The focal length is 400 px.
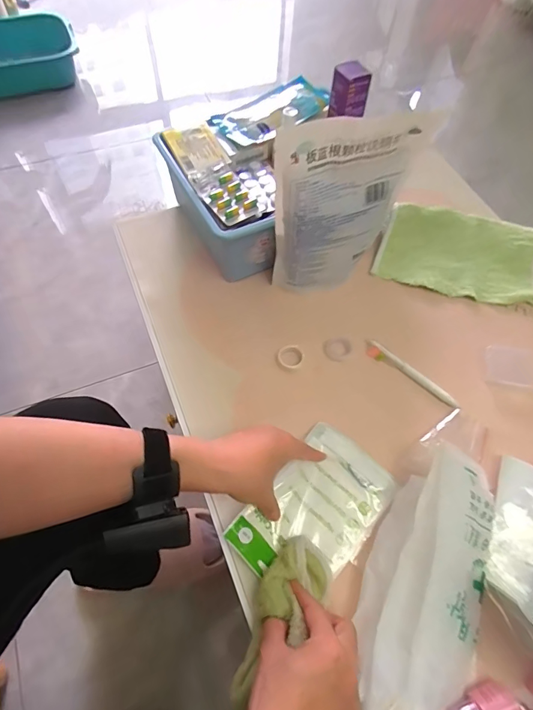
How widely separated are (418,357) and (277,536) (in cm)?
30.3

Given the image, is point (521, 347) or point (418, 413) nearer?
point (418, 413)

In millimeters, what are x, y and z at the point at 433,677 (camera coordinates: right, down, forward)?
(145, 281, 346)

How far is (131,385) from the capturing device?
888 millimetres

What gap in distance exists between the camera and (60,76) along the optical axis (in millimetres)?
1336

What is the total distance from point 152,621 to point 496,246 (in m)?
0.836

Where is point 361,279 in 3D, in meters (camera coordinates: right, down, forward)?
(0.140, -0.112, 0.591)

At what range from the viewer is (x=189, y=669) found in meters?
0.656

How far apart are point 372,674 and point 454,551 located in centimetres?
12.9

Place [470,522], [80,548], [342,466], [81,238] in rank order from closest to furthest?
[80,548] → [470,522] → [342,466] → [81,238]

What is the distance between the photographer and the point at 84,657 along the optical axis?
2.152 ft

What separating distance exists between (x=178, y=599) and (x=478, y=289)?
2.331ft

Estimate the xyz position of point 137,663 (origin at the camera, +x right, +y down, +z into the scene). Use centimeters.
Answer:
(-21.3, 51.1, 65.8)

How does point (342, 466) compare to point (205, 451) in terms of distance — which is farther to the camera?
point (342, 466)

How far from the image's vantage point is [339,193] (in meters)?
0.454

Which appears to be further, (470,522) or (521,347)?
(521,347)

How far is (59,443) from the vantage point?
28.3cm

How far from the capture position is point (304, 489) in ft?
1.453

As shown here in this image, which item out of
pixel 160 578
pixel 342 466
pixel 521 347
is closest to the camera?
pixel 342 466

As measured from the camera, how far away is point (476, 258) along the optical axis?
61.1 centimetres

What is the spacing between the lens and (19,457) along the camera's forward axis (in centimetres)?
26.6

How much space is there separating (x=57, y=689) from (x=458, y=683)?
0.623m

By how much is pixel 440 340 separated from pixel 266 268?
26.9 centimetres
